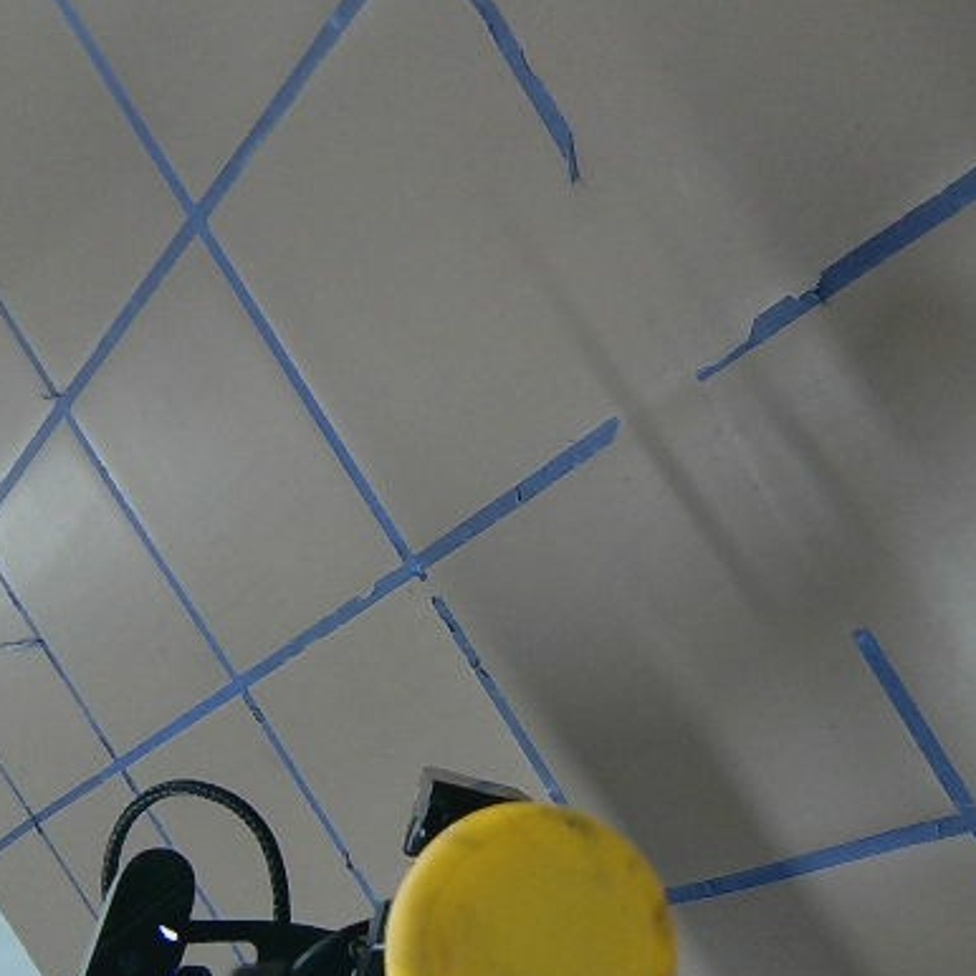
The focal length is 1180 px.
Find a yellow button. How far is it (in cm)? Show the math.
Location: (532, 934)
Opposite edges: (388, 954), (673, 954)
Size in the image = 673 − 388 = 285 px
Physical size ≈ 5.9 cm
Distance from the camera = focal length × physical size ÷ size in the image = 1180 × 5.9 ÷ 285 = 24.4 cm
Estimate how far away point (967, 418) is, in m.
0.464
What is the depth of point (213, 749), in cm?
90.9
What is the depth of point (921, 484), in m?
0.487
